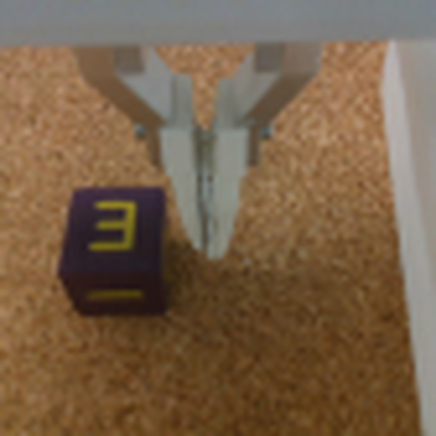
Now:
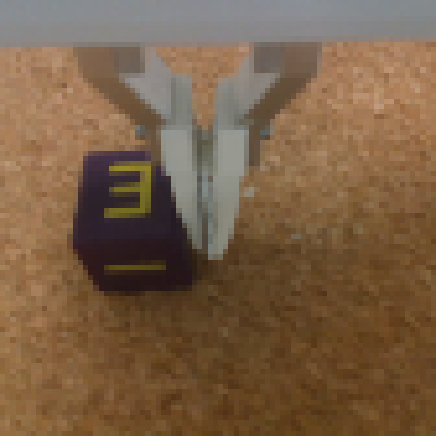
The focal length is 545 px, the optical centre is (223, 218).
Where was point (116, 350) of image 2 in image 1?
[77, 368]
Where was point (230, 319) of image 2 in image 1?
[183, 337]
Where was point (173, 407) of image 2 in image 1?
[127, 419]
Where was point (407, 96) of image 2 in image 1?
[349, 131]
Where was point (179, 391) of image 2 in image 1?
[133, 405]
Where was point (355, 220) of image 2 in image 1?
[299, 245]
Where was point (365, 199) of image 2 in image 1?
[309, 226]
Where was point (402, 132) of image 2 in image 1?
[343, 164]
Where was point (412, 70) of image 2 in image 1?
[355, 106]
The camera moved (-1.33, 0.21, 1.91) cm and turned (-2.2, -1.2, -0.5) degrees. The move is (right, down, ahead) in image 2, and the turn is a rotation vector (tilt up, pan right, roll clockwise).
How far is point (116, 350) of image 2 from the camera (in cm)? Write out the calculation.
Same point in image 1: (77, 368)
Lens distortion: small
Corrected for the turn = (77, 368) rotated by (2.2, 1.2, 0.5) degrees = (89, 344)
Parallax in x = 89 − 116 = -27 px
Pixels from centre = 89 − 223 = -134 px
Depth = (focal length × move right − pixels from centre × move ahead) / parallax = (545 × (-1.33) − (-134) × 1.91) / (-27) = (-724.85 − (-255.94)) / (-27) = -468.91 / (-27) = 17.4 cm
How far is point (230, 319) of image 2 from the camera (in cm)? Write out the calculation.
Same point in image 1: (183, 337)
Lens distortion: small
Corrected for the turn = (183, 337) rotated by (2.2, 1.2, 0.5) degrees = (194, 315)
Parallax in x = 194 − 230 = -36 px
Pixels from centre = 194 − 223 = -29 px
Depth = (focal length × move right − pixels from centre × move ahead) / parallax = (545 × (-1.33) − (-29) × 1.91) / (-36) = (-724.85 − (-55.39)) / (-36) = -669.46 / (-36) = 18.6 cm
